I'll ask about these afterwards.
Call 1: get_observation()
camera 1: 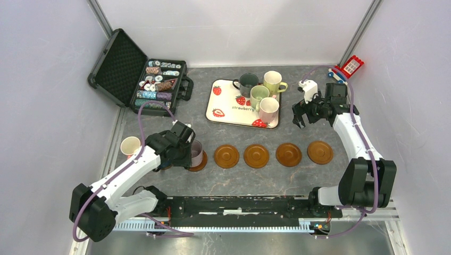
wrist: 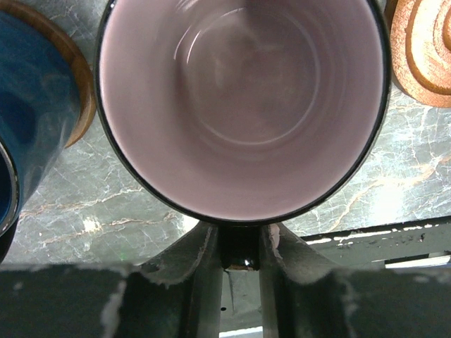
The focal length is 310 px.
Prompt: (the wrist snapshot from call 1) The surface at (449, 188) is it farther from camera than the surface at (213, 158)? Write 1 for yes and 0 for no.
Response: 1

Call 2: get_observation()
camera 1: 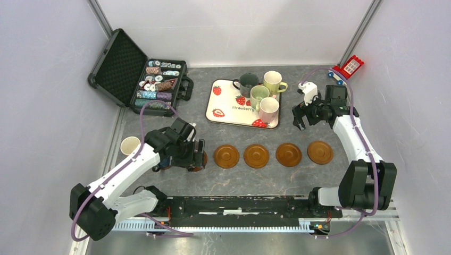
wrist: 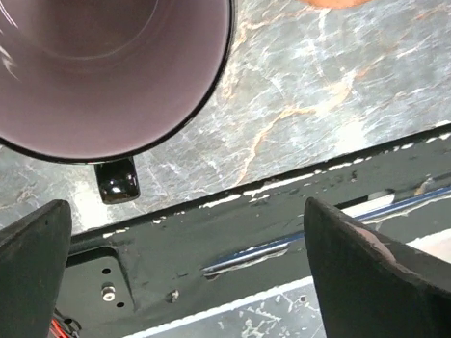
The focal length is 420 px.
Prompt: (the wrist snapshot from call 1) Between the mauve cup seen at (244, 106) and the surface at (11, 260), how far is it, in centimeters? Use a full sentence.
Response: The Euclidean distance from the surface at (11, 260) to the mauve cup seen at (244, 106) measures 23.8 cm.

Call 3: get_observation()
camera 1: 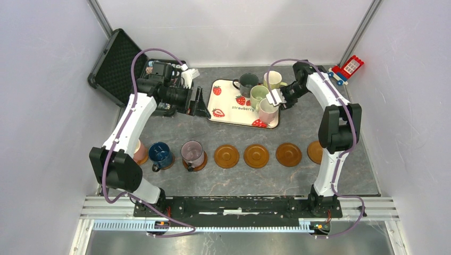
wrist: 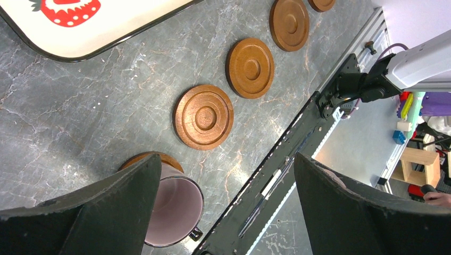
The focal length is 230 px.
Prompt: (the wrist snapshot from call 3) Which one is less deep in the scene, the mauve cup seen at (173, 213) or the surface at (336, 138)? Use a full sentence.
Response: From the camera's viewpoint, the closer of the mauve cup seen at (173, 213) and the surface at (336, 138) is the mauve cup seen at (173, 213).

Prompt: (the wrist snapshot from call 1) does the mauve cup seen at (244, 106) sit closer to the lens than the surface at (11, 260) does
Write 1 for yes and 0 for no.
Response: 1

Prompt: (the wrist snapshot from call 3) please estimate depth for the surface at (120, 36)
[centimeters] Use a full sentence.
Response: In camera coordinates, the surface at (120, 36) has a depth of 29.6 cm.

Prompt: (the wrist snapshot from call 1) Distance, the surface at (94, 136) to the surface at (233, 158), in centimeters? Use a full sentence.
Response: As the crow flies, the surface at (94, 136) to the surface at (233, 158) is 11.7 cm.

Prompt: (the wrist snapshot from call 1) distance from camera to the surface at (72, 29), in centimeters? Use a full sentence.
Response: The surface at (72, 29) has a depth from the camera of 17.0 cm.

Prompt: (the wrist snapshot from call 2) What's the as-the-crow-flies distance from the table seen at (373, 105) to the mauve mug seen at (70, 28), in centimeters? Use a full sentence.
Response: Going straight from the table seen at (373, 105) to the mauve mug seen at (70, 28) covers 20.4 cm.

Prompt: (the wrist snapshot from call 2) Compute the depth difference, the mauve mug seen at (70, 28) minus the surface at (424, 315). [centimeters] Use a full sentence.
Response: The depth gap between the surface at (424, 315) and the farther mauve mug seen at (70, 28) is 11.1 cm.

